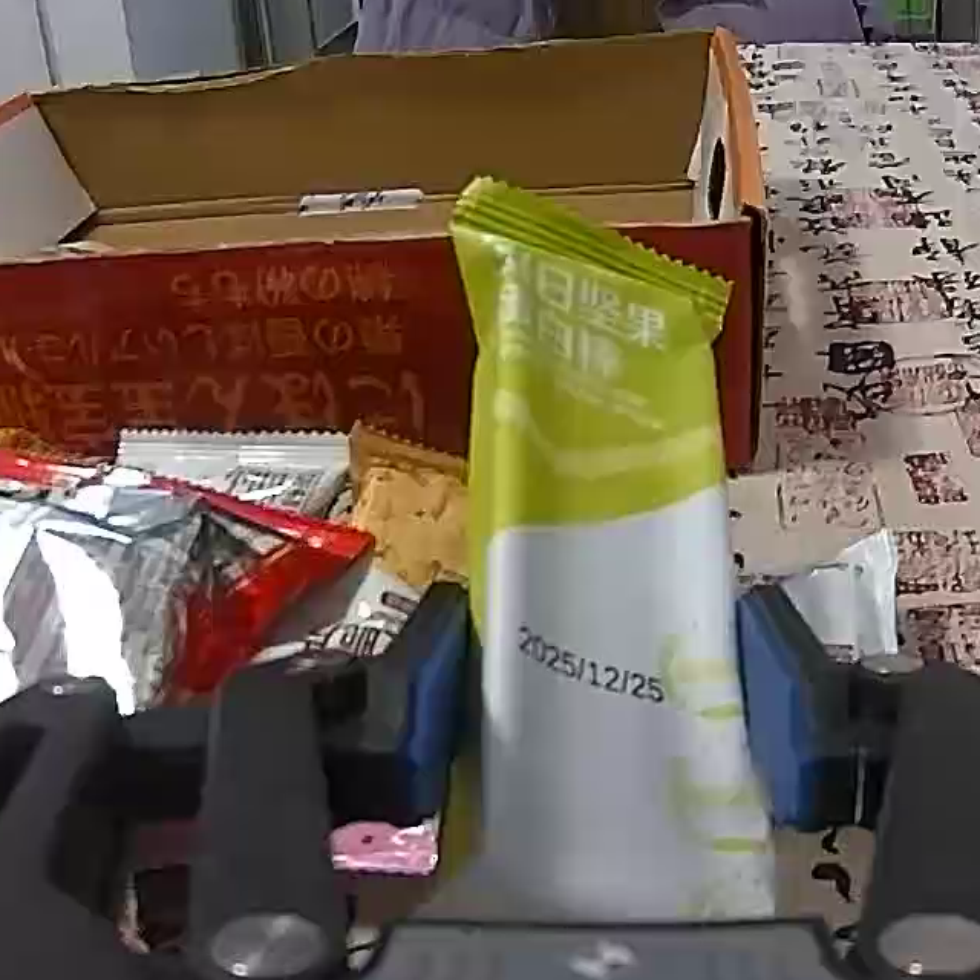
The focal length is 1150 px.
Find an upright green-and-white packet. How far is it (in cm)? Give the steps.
Location: (597, 449)
Edge pixels: (467, 550), (727, 546)
Span in pixels = √((727 - 467)² + (550 - 546)²) = 260 px
True span ≈ 3.2 cm
Distance from the camera = focal length · true span / span in pixels = 1150 · 3.2 / 260 = 14.2 cm
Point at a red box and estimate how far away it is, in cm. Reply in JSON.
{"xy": [238, 334], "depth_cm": 27.9}
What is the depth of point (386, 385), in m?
0.284
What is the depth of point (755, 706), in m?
0.115
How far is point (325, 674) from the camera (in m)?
0.095
